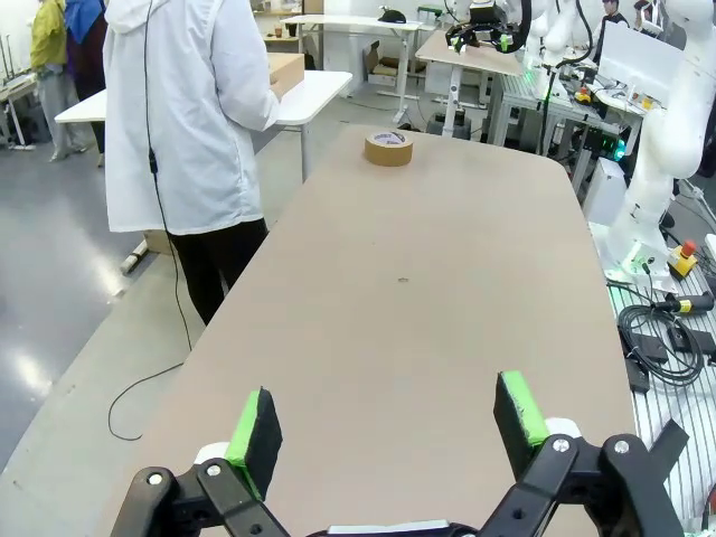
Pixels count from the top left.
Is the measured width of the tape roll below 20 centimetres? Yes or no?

Yes

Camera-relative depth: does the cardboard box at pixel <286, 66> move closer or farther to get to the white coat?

closer

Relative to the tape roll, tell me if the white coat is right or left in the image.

left

